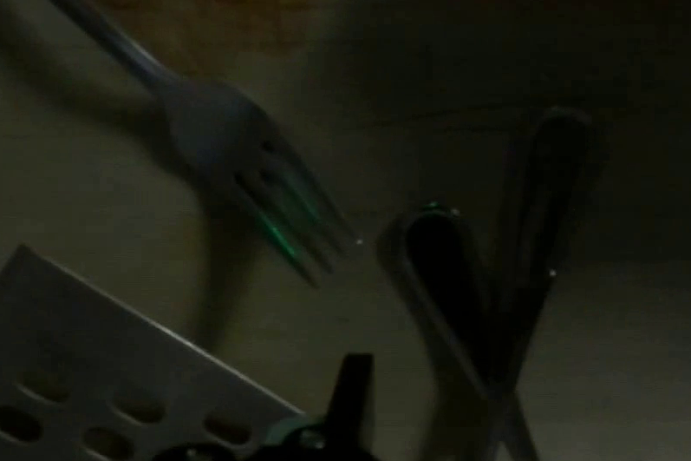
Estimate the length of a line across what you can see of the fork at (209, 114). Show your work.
Actual span ≈ 2.5 cm
Endpoints: (174, 148), (237, 89)
Apparent span = sqrt((237 - 174)^2 + (148 - 89)^2) = 86 px
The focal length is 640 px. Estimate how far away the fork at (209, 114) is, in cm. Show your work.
Distance = focal length * actual span / apparent span = 640 * 2.5 / 86 = 18.6 cm
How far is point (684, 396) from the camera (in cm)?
20.7
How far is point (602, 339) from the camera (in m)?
0.201
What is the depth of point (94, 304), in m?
0.182
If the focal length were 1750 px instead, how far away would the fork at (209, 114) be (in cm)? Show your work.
Distance = focal length * actual span / apparent span = 1750 * 2.5 / 86 = 50.9 cm
